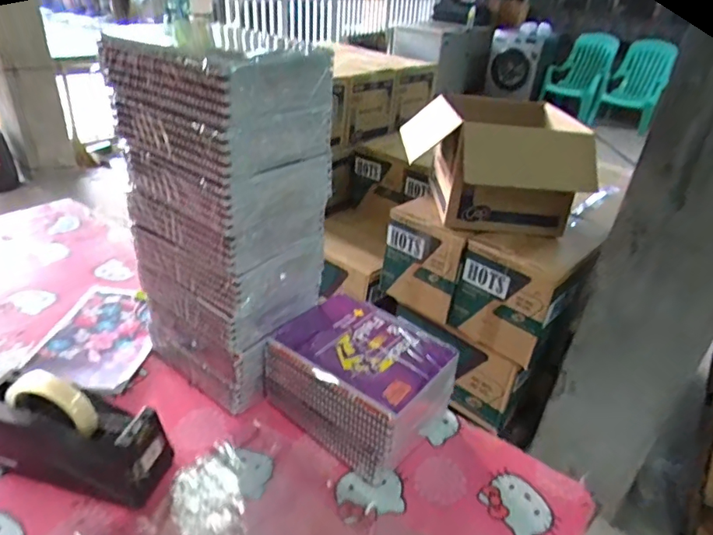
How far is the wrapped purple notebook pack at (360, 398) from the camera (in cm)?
66.3
